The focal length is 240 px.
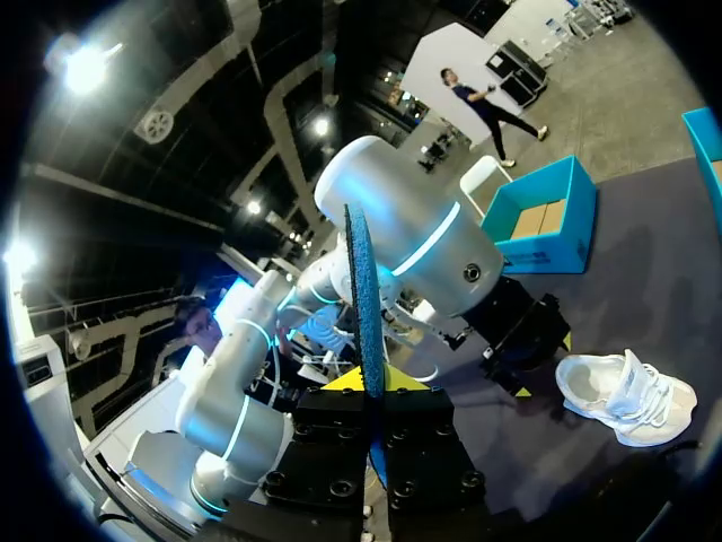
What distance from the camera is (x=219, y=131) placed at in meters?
3.581

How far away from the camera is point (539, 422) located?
0.312 metres

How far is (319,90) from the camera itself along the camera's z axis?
493.8 cm

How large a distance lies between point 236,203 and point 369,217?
271.54 inches

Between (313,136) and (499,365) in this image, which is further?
(313,136)

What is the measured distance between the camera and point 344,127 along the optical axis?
22.075 feet

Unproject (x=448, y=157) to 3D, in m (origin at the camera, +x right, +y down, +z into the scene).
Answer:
(2.168, -3.640, 6.329)

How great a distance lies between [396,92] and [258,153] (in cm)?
428.6

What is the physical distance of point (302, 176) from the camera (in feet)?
22.255

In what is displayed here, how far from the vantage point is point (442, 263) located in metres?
0.196

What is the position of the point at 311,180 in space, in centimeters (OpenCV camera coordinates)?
(-211.1, -317.1, 708.0)

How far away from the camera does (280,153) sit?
5613mm

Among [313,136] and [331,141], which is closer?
[313,136]

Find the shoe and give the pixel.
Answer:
[626,395]

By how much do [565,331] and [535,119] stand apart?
4672 mm

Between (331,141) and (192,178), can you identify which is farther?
(331,141)

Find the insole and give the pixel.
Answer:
(361, 282)

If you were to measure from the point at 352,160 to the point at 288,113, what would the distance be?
6622 millimetres

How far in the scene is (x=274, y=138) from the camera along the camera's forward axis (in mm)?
5087
